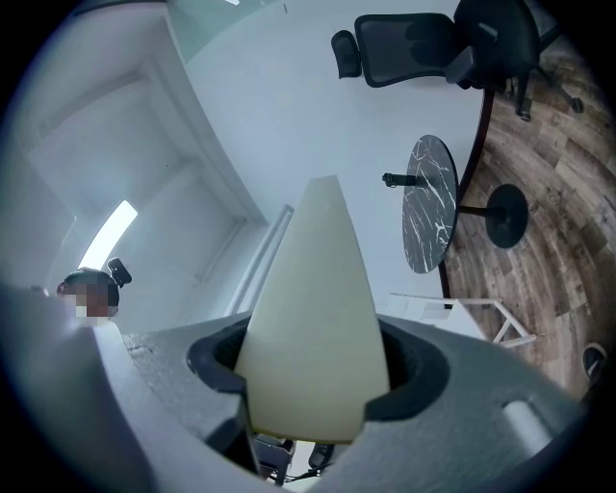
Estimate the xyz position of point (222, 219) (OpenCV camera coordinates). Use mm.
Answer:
(-1677, -489, 2502)

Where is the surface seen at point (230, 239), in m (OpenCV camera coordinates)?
(-1.511, -0.103, 2.528)

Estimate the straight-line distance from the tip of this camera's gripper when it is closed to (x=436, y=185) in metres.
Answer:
0.792

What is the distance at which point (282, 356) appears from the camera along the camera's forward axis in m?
0.072

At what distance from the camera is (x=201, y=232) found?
7.029ft

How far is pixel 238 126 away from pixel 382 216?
186.6 cm

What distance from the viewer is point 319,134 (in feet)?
3.569

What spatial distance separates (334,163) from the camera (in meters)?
1.283

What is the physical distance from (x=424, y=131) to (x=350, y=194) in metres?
0.931

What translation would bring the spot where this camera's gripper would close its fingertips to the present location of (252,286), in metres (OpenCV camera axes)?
(-0.627, 0.401, 1.381)

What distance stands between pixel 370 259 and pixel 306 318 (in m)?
1.812

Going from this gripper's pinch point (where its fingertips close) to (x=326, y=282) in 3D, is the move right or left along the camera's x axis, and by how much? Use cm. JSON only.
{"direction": "right", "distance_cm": 1.9}

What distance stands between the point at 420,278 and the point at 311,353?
73.05 inches

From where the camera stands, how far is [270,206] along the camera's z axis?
208.0cm

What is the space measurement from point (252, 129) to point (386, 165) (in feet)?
4.318

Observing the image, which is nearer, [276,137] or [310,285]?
[310,285]

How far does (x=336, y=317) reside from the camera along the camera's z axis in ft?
0.290

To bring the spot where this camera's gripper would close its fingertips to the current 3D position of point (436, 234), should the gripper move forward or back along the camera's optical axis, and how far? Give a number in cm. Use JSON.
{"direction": "forward", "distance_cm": 43.8}

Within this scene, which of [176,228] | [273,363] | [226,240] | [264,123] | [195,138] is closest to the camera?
[273,363]

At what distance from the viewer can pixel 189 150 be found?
1.572 m

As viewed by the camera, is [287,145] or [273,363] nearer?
[273,363]

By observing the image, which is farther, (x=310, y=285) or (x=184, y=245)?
(x=184, y=245)

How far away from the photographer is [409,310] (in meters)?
0.767

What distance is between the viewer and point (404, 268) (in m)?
1.540

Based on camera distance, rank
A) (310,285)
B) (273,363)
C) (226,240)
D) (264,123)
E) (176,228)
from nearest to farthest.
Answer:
(273,363), (310,285), (264,123), (176,228), (226,240)

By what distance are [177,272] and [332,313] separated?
2.709m

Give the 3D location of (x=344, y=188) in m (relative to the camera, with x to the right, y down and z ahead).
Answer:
(0.354, -0.607, 1.485)
